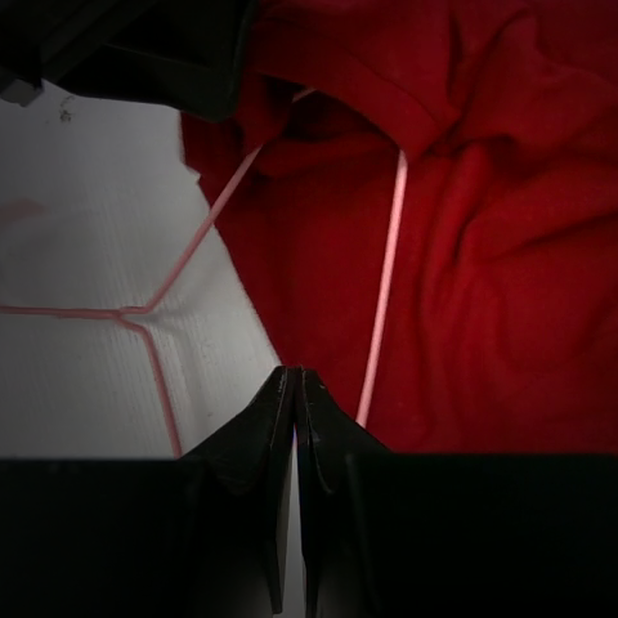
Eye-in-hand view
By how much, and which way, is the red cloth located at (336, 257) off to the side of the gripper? Right 21 mm.
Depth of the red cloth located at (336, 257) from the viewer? 259 mm.
